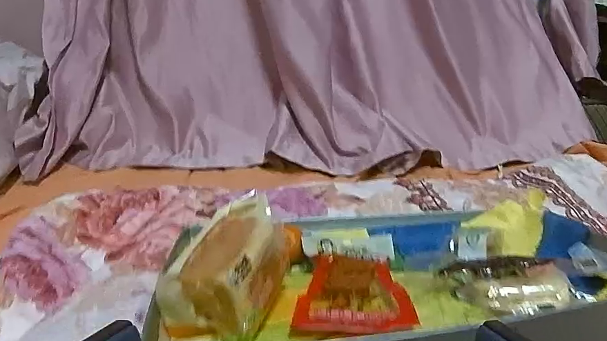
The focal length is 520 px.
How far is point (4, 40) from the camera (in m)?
1.050
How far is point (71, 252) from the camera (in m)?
0.475
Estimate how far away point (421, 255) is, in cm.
46.3
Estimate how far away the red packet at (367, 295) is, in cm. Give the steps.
Physical size ≈ 7.6 cm
Opposite edges: (301, 295), (407, 295)
Size in the image = 407 − 301 = 106 px
Depth = focal length × physical size / size in the image = 520 × 7.6 / 106 = 37.3 cm
